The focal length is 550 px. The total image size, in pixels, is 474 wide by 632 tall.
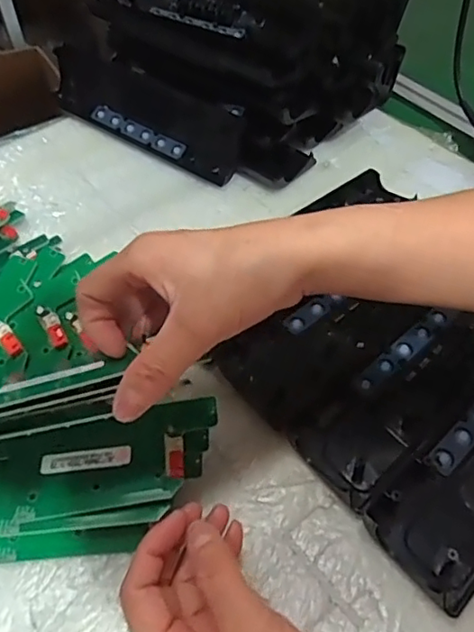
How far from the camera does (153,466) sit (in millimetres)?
341

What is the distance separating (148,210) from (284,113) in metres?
0.156

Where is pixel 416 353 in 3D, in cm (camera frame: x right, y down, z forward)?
(13.4, 2.7, 40.7)

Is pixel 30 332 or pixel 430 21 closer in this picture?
pixel 30 332

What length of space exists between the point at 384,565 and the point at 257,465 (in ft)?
0.308

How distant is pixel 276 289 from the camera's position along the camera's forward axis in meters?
0.268

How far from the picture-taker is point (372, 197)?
51.2 cm

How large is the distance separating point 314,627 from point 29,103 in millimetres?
1286

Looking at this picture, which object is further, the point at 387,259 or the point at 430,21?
the point at 430,21

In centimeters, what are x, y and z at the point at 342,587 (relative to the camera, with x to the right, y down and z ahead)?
(6.1, 14.8, 32.8)

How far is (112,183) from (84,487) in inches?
12.07

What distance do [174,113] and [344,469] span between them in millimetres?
381

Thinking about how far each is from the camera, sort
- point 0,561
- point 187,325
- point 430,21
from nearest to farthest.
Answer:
point 187,325
point 0,561
point 430,21

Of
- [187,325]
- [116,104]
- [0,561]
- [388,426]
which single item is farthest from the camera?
[116,104]

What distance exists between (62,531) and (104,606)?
0.045m

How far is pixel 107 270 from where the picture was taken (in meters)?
0.289

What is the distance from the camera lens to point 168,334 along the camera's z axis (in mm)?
265

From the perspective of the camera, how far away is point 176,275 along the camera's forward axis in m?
0.272

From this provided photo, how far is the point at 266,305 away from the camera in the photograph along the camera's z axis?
0.881ft

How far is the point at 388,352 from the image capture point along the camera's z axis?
0.409 metres

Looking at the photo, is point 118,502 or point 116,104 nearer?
point 118,502

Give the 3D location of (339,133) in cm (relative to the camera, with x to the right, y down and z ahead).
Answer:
(11.3, -20.2, 58.3)

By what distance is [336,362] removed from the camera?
1.334 feet
